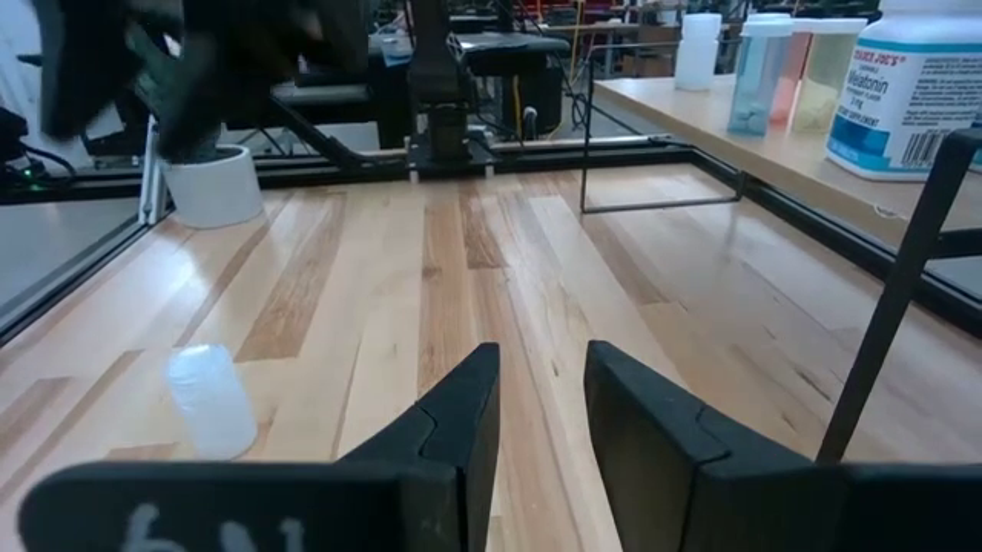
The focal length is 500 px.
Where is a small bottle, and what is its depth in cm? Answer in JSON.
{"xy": [697, 37], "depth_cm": 41.8}
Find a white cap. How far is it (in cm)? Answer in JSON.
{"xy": [772, 28], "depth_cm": 28.0}
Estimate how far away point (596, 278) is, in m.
0.454
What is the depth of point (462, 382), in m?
0.084
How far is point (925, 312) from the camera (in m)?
0.392
